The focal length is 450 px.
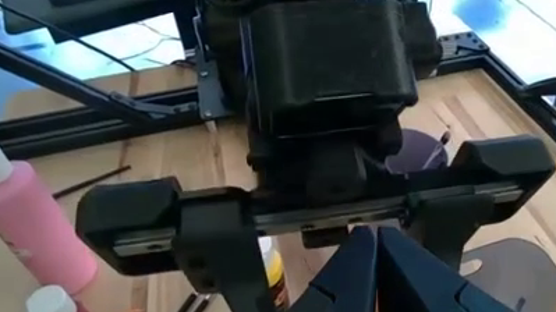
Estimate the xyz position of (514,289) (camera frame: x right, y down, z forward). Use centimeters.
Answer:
(19.9, 11.2, 35.3)

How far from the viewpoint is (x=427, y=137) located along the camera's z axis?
36.4 centimetres

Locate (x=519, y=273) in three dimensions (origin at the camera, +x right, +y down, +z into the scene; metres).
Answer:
(0.196, 0.096, 0.342)

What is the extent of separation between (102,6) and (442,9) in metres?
2.338

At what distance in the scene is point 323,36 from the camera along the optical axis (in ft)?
0.420

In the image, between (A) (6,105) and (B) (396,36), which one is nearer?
(B) (396,36)

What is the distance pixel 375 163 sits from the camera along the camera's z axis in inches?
6.67

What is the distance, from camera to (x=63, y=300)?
33.8 cm

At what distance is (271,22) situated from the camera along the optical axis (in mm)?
128

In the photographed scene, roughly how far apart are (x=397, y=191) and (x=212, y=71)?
0.553 meters

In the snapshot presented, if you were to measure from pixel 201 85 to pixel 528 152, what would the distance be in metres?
0.552

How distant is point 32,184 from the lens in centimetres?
38.8

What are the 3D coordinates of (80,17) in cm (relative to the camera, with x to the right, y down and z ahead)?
(-33.1, -23.5, 81.8)

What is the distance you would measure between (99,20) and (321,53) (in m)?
0.804

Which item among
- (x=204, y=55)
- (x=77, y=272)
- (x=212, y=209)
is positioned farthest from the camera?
(x=204, y=55)

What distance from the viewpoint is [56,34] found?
32.20 inches

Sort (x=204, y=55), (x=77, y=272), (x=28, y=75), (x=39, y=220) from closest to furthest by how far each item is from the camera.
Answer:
(x=39, y=220)
(x=77, y=272)
(x=28, y=75)
(x=204, y=55)

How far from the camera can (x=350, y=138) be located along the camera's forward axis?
0.524 feet

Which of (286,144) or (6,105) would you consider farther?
(6,105)

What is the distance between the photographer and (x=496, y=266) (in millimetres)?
344

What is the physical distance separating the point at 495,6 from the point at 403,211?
2.920 m

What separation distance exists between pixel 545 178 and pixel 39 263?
411 millimetres

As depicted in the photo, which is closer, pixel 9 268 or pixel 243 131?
pixel 9 268
